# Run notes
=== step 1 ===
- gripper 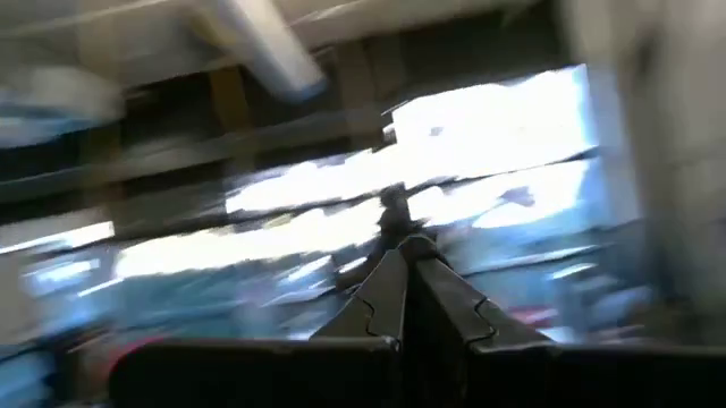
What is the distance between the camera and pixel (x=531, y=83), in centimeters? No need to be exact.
334 cm
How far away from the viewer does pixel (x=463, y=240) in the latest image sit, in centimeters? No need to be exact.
332 cm
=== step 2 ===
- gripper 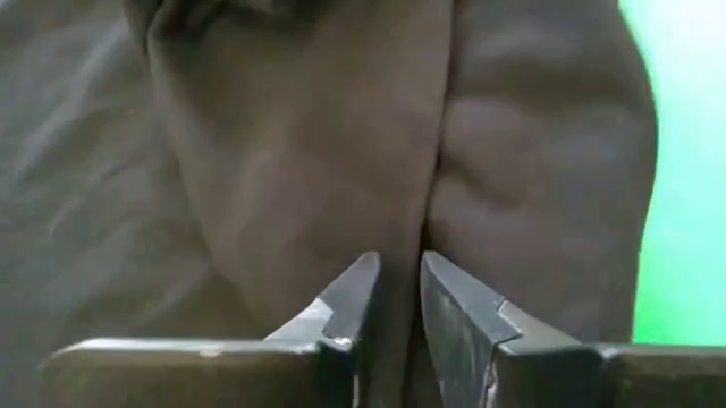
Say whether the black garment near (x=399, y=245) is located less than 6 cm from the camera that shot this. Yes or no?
No
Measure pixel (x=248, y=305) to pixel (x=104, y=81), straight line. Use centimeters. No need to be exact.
13 cm
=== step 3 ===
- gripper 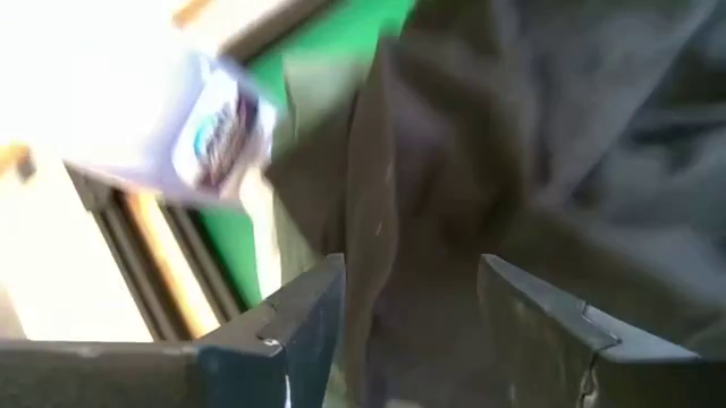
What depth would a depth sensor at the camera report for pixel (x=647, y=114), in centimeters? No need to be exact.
23 cm
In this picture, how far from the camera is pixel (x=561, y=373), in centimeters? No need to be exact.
6 cm
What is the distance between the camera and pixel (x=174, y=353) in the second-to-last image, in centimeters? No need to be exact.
4 cm
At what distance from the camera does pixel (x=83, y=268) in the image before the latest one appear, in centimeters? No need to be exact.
15 cm
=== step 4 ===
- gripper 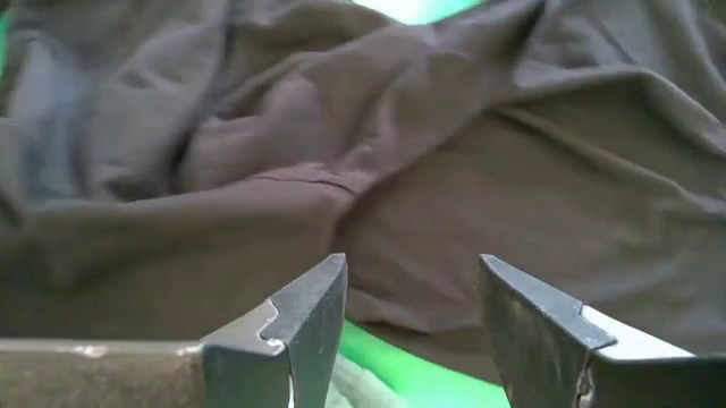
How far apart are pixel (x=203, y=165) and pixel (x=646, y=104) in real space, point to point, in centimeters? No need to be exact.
35 cm
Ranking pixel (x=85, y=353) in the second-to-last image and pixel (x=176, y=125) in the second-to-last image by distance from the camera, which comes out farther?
Pixel (x=176, y=125) in the second-to-last image
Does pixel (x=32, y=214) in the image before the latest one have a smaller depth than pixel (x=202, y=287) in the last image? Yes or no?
No
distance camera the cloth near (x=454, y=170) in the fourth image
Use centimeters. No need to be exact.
29 cm
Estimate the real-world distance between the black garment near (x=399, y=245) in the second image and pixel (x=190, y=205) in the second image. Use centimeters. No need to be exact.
9 cm
